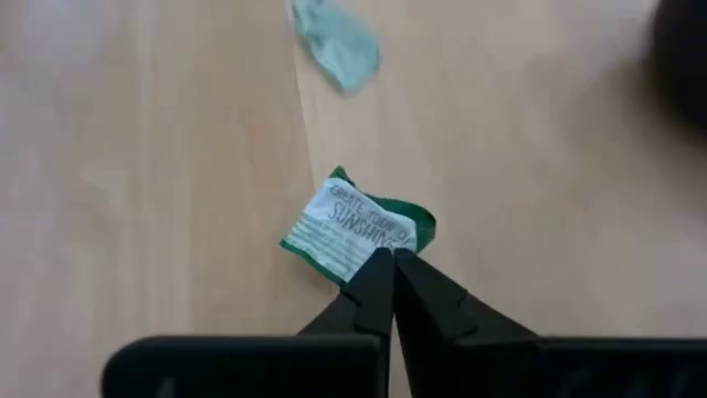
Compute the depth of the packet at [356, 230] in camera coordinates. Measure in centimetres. Estimated at 11.1 centimeters.
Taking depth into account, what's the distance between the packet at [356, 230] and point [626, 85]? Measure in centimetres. Around 15.0 centimeters, point to point.
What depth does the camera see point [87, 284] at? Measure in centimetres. Somewhere near 12.1 centimeters.
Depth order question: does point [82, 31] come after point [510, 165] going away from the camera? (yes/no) Yes
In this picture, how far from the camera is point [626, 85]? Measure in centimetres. 16.4 centimeters or so.
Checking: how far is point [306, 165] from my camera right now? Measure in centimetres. It's about 14.3 centimeters away.
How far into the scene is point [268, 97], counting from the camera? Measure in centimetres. 15.8 centimeters or so.
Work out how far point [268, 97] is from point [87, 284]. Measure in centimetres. Estimated: 9.8 centimeters.
